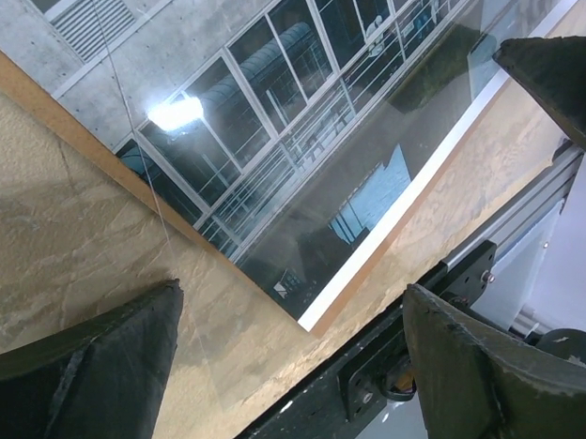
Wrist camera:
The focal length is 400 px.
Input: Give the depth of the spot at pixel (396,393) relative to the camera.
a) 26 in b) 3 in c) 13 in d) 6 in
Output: c
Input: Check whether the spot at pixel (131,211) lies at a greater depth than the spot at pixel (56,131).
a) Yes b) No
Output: a
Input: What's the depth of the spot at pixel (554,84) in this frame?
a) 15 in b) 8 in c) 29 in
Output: b
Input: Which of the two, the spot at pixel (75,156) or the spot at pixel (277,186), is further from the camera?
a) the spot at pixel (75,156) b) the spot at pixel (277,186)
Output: b
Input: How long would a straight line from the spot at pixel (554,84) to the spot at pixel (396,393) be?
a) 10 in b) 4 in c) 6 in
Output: a
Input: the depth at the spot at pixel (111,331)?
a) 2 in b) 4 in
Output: b
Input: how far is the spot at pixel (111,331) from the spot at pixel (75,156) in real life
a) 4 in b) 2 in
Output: b
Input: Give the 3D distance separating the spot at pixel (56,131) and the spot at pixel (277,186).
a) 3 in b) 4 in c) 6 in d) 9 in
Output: a
